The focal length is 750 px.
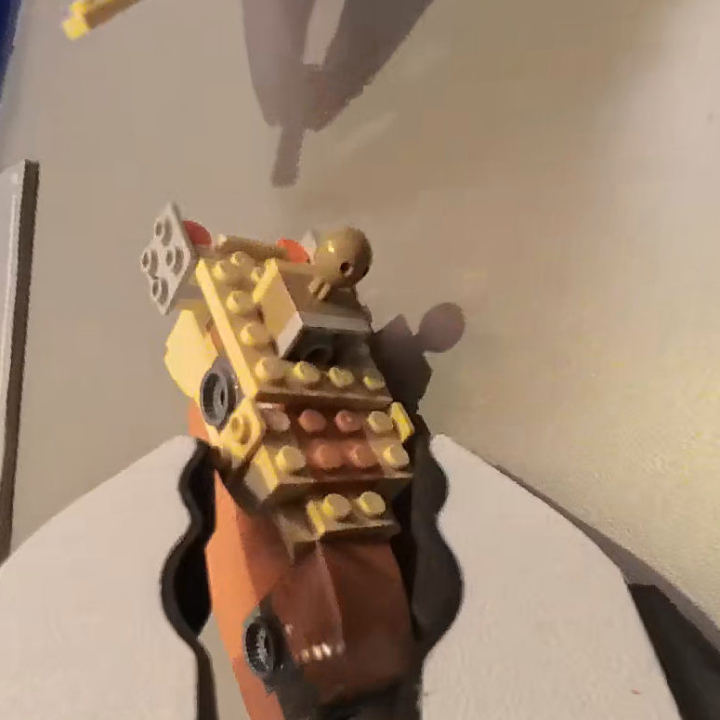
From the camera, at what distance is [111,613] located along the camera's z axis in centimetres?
8.1

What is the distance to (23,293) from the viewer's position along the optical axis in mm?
257

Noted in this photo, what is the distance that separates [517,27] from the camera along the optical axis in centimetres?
16.5

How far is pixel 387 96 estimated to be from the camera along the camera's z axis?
18.1cm

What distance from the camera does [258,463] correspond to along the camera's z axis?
12.7cm

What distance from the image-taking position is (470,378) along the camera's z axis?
0.489 ft

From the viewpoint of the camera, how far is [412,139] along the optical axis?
0.570 ft
